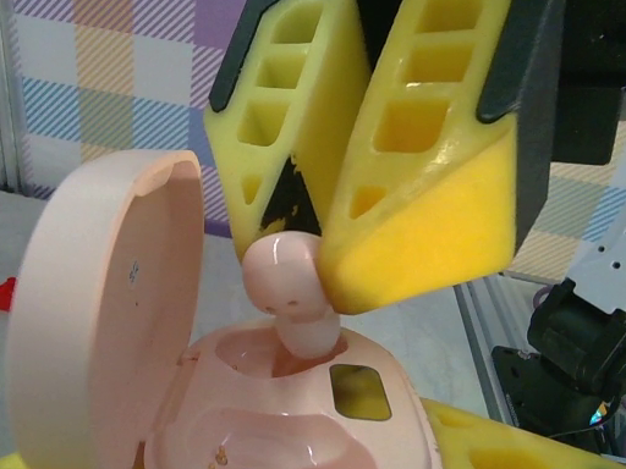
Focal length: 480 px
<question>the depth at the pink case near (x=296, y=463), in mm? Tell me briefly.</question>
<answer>The depth is 63 millimeters.</answer>
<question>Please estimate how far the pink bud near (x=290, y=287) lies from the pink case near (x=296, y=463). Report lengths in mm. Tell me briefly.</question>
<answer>roughly 25 millimeters</answer>
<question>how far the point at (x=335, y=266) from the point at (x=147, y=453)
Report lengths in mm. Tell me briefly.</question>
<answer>Close to 37 millimeters.</answer>
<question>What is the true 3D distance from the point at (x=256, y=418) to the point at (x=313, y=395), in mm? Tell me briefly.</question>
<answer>Somewhere around 10 millimeters.</answer>
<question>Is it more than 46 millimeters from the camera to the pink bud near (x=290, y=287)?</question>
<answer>yes</answer>
